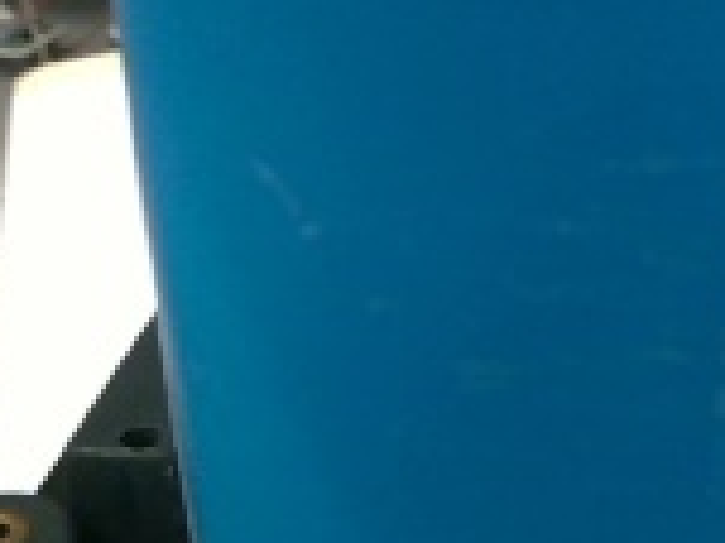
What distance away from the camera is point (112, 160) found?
0.534 m

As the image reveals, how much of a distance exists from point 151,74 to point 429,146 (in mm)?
13

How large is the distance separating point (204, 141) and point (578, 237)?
1.7 cm

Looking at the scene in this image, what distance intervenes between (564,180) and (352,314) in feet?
0.037

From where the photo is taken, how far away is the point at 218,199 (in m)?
0.047

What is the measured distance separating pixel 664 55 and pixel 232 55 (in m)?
0.017

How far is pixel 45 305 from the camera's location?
16.79 inches

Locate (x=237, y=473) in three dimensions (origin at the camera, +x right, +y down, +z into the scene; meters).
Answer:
(-0.006, 0.011, 0.055)

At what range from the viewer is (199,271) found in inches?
1.95

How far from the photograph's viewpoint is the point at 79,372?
15.23 inches

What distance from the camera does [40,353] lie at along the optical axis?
0.400 m

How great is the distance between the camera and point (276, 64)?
0.138ft

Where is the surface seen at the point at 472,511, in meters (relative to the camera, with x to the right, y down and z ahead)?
(0.005, 0.012, 0.051)

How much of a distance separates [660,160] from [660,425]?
0.013 m

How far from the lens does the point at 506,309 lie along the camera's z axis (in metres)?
0.045

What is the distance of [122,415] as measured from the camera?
89 millimetres

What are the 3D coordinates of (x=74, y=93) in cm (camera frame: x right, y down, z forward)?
(-16.5, -10.2, 61.1)
